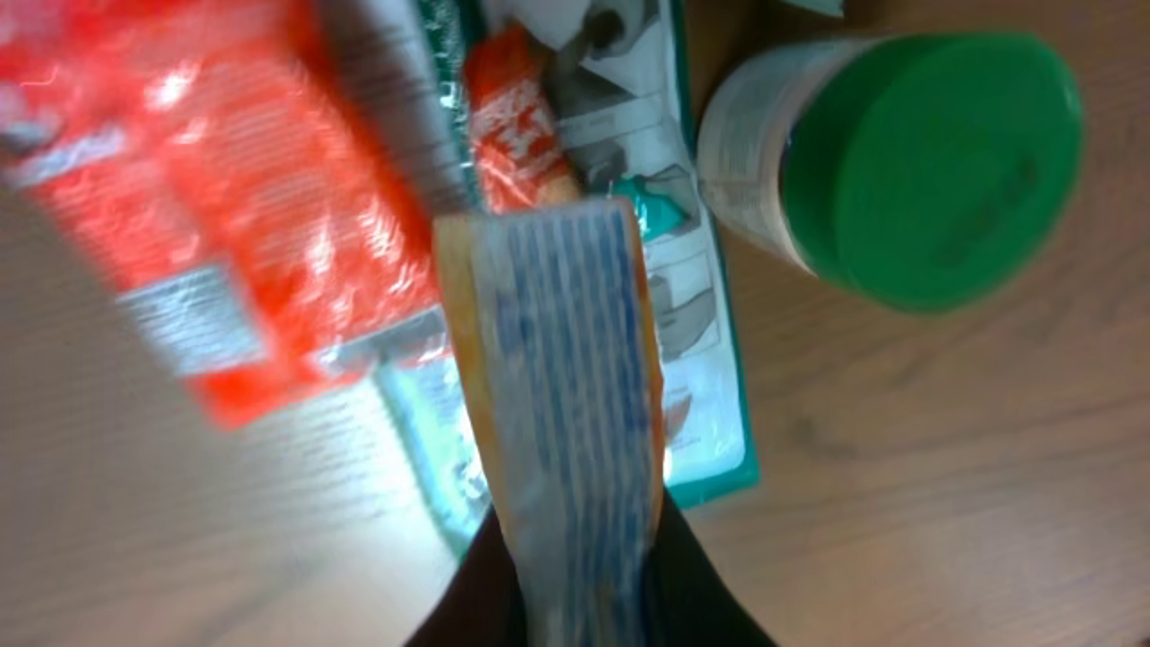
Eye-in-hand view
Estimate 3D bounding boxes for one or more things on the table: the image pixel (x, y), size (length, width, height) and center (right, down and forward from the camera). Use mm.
1. jar with green lid: [913, 173], [69, 63, 84], [81, -50, 176] mm

